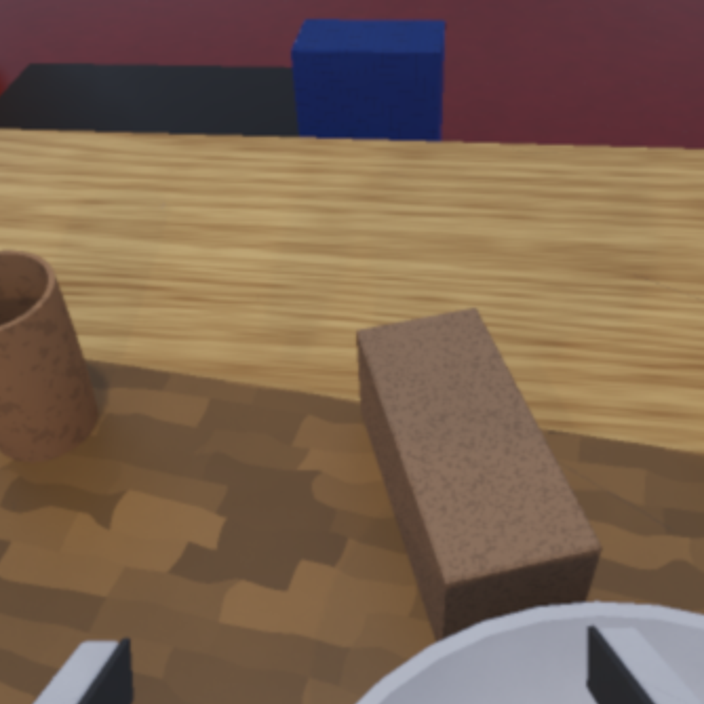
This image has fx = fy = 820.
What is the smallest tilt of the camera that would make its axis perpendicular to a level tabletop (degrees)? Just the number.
47
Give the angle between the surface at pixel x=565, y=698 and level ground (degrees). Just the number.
53
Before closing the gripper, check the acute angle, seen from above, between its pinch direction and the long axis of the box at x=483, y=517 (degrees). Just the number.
78
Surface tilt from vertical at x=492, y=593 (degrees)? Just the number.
0
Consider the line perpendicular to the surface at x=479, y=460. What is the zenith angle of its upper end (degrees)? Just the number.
0
